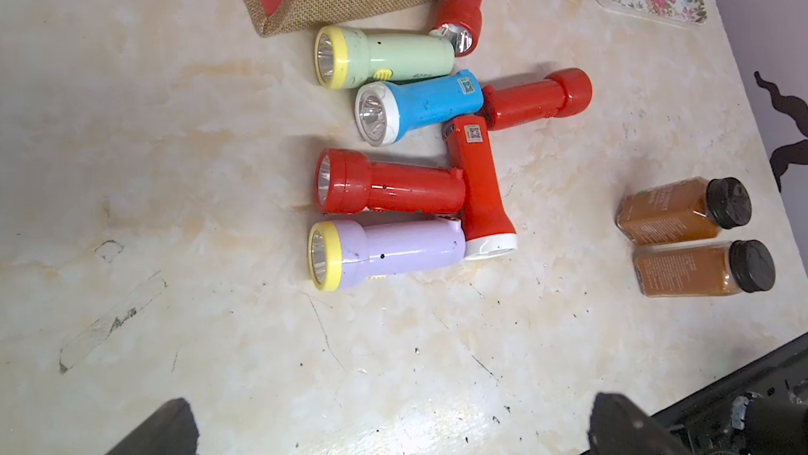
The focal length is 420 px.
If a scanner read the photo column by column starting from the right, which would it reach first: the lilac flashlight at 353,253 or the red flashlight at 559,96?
the red flashlight
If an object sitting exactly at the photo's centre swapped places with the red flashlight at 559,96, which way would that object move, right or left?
right
